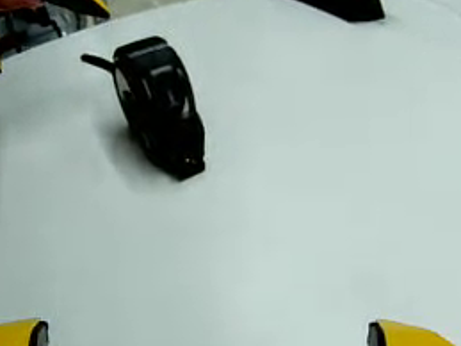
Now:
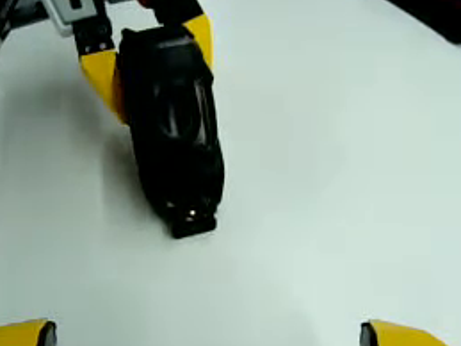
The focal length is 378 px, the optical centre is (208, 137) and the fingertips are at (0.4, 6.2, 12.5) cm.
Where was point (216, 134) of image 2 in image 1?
[194, 105]
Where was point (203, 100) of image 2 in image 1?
[183, 78]
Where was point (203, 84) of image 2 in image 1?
[181, 70]
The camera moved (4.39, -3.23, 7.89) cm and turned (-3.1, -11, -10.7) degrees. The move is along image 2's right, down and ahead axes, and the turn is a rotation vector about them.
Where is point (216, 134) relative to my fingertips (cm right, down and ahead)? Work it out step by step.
Same point in image 1: (194, 105)
Lens distortion: small
Corrected for the turn = (194, 105) rotated by (3.1, 11, 10.7) degrees = (275, 89)
Shift in x = 275 - 216 = 59 px
Pixels from centre = 275 - 208 = 67 px
Depth = (focal length * move right - pixels from centre * move ahead) / shift = (378 * 4.39 - 67 * 7.89) / 59 = (1659.42 - 528.63) / 59 = 1130.79 / 59 = 19.2 cm
Right of the camera = (x - centre x) * depth / focal length = (216 - 208) * 19.2 / 378 = 0.4 cm
Down from the camera = (y - centre y) * depth / focal length = (134 - 137) * 19.2 / 378 = -0.2 cm
Offset = (right, down, depth) - fingertips = (0.4, -0.2, 19.2) - (0.4, 6.2, 12.5) = (0.0, -6.4, 6.7) cm
If I closed now, would that point be between the fingertips? no
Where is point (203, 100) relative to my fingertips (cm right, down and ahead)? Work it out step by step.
Same point in image 1: (183, 78)
Lens distortion: small
Corrected for the turn = (183, 78) rotated by (3.1, 11, 10.7) degrees = (269, 59)
Shift in x = 269 - 203 = 66 px
Pixels from centre = 269 - 208 = 61 px
Depth = (focal length * move right - pixels from centre * move ahead) / shift = (378 * 4.39 - 61 * 7.89) / 66 = (1659.42 - 481.29) / 66 = 1178.13 / 66 = 17.9 cm
Right of the camera = (x - centre x) * depth / focal length = (203 - 208) * 17.9 / 378 = -0.2 cm
Down from the camera = (y - centre y) * depth / focal length = (100 - 137) * 17.9 / 378 = -1.8 cm
Offset = (right, down, depth) - fingertips = (-0.2, -1.8, 17.9) - (0.4, 6.2, 12.5) = (-0.6, -8.0, 5.4) cm
If I closed now, would that point be between the fingertips? no
